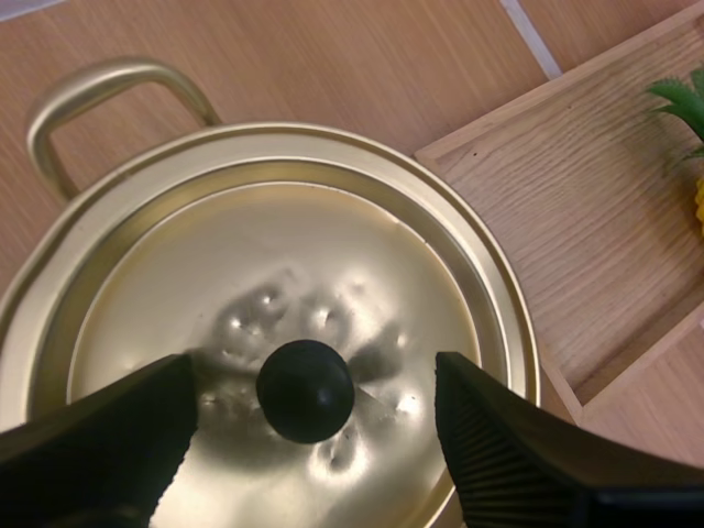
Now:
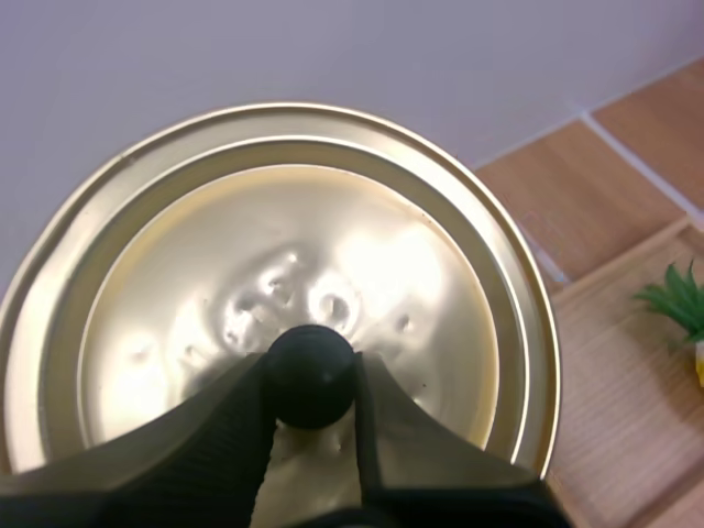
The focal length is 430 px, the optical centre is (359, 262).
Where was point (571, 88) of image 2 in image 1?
out of view
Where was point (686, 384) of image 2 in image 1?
[675, 210]
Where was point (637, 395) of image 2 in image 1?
[623, 222]
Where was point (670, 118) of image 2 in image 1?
out of view
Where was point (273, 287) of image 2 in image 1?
moved
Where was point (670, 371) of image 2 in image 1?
[661, 194]
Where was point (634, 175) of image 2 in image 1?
out of view
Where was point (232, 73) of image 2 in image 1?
out of view
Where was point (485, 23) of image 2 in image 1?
out of view
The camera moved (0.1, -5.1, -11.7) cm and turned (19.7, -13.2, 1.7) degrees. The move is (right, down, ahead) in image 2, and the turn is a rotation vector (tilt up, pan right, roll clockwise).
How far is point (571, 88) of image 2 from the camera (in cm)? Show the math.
Same point in image 1: out of view, so can't triangulate
Estimated depth ≈ 40.2 cm
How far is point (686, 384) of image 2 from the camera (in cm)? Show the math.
Same point in image 1: (675, 210)
Lens distortion: small
Corrected for the turn = (675, 210) rotated by (-19.7, 13.2, -1.7) degrees = (870, 352)
Parallax in x = 870 - 686 = 184 px
Pixels from centre = 870 - 359 = 511 px
Depth = (focal length * move right - pixels from centre * move ahead) / parallax = (430 * 0.1 - 511 * (-11.7)) / 184 = (43 - (-5978.7)) / 184 = 6021.7 / 184 = 32.7 cm
